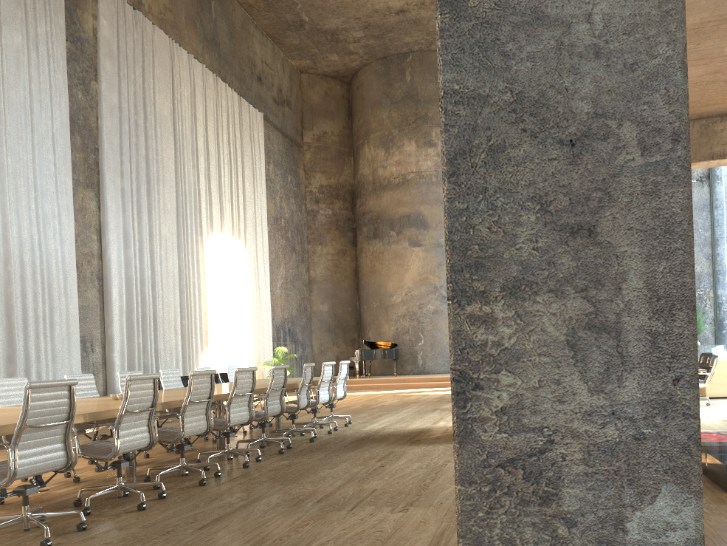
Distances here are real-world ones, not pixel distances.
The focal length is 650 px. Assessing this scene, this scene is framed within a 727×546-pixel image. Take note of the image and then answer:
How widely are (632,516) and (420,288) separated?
2171 centimetres

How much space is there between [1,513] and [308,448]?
3.53m

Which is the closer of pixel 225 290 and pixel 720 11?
pixel 720 11

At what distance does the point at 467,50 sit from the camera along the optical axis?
1322 millimetres

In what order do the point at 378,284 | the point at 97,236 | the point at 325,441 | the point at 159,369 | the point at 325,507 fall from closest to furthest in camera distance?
the point at 325,507 → the point at 325,441 → the point at 97,236 → the point at 159,369 → the point at 378,284

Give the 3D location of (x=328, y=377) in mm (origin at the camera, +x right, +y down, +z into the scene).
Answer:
(-505, 1517, 9317)

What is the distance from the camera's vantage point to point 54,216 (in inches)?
456

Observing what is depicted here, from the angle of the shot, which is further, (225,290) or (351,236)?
(351,236)

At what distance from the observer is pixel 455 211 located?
1294 millimetres

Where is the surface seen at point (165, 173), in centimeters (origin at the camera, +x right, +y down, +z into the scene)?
(-447, -222, 1517)

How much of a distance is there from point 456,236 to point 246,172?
1868 centimetres

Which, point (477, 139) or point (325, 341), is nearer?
point (477, 139)

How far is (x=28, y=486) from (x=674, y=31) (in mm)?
4276

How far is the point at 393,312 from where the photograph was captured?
23.1 meters

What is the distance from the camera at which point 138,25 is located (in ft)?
48.5

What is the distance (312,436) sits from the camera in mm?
8179

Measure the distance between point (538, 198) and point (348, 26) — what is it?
72.4ft

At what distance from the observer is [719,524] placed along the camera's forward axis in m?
3.66

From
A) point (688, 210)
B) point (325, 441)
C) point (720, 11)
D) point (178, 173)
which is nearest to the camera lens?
point (688, 210)

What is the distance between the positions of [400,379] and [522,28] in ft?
64.1

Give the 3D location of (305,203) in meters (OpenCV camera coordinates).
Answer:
(-2.12, -2.51, 24.51)

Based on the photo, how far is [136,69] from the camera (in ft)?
47.7

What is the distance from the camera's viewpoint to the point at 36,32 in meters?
11.8
